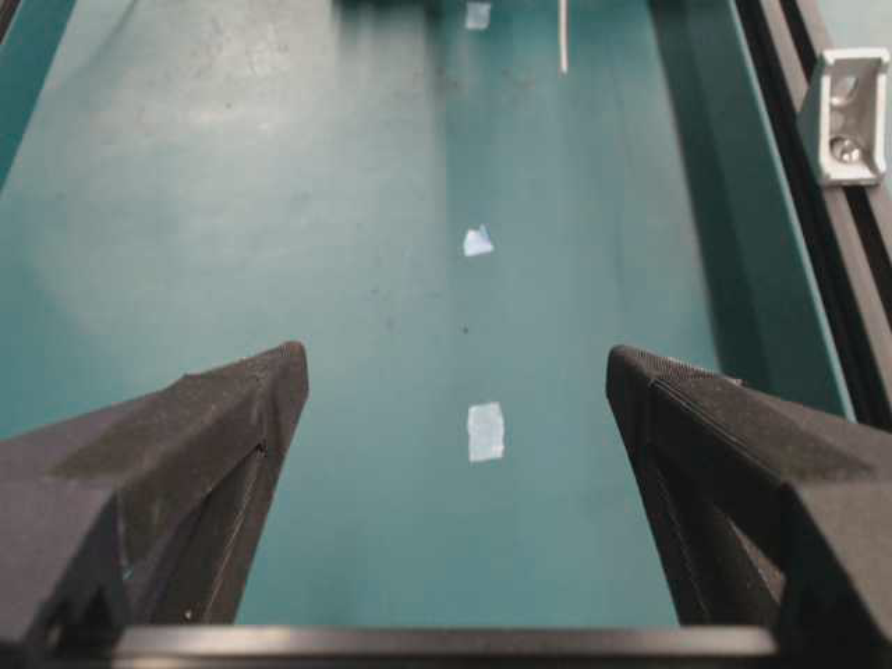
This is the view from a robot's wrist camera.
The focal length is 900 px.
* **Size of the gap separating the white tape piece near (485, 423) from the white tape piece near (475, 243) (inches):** 2.3
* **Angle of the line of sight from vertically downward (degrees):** 35
